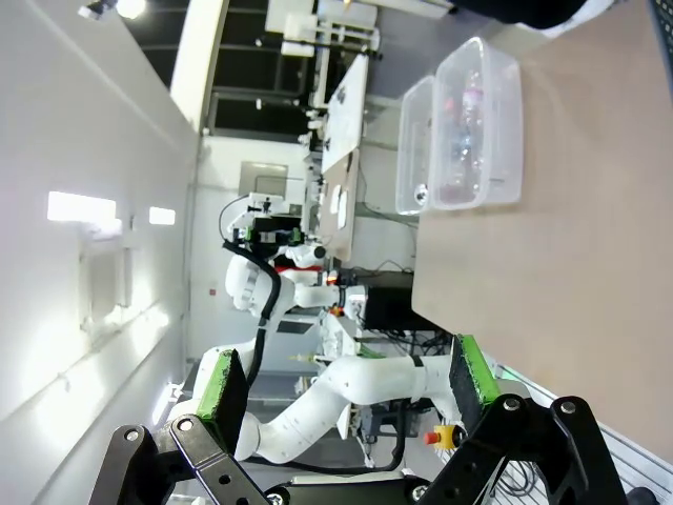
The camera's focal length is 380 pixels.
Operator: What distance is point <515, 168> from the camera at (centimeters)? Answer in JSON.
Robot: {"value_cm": 64.6}
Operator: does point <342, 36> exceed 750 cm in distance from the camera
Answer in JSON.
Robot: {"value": false}
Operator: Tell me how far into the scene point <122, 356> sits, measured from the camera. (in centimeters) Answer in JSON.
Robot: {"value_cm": 303.6}
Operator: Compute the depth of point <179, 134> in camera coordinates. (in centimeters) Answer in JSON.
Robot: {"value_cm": 465.3}
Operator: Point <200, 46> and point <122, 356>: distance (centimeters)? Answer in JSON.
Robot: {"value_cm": 412.6}
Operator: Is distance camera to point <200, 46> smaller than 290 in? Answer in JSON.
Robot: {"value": true}
